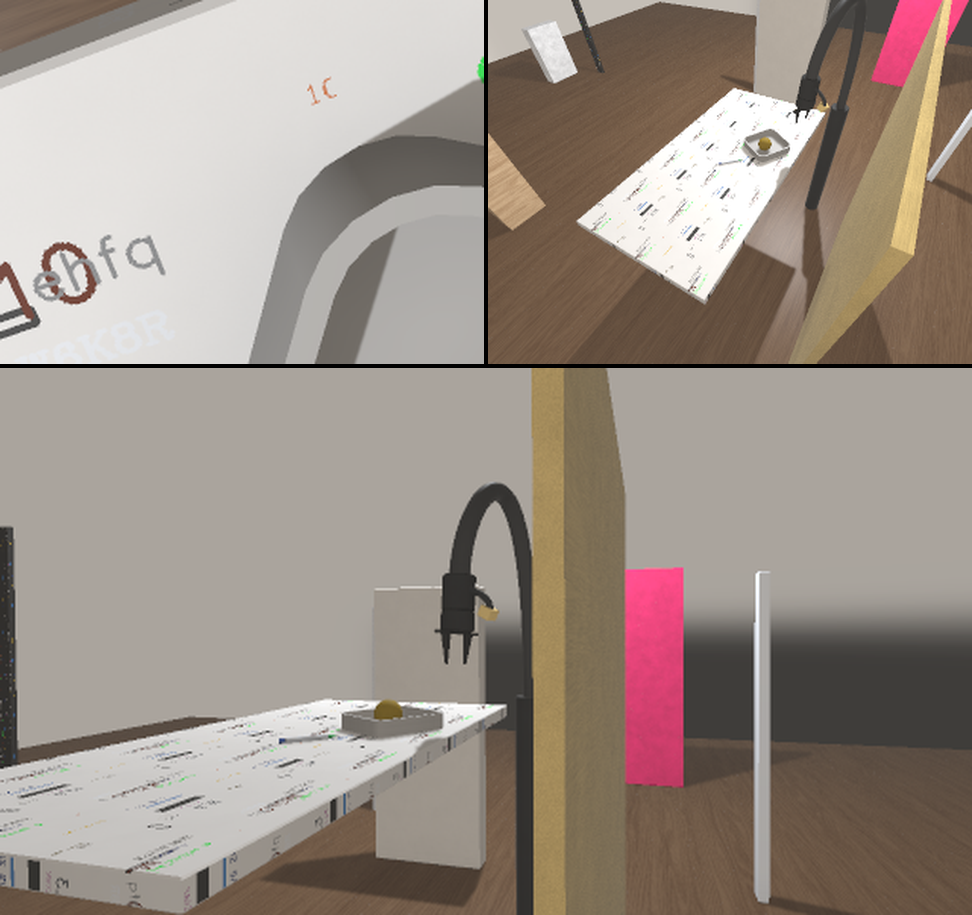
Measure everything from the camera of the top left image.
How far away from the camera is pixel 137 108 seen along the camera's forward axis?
22.5 cm

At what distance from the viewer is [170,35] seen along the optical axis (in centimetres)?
22.1

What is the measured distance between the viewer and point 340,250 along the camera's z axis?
0.679 ft

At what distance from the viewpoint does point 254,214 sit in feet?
0.776

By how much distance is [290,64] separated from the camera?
0.226 meters

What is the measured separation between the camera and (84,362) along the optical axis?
0.245 meters

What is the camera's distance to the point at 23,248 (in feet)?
0.766

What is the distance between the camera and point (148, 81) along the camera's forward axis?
8.80 inches

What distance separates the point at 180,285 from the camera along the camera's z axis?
241 millimetres
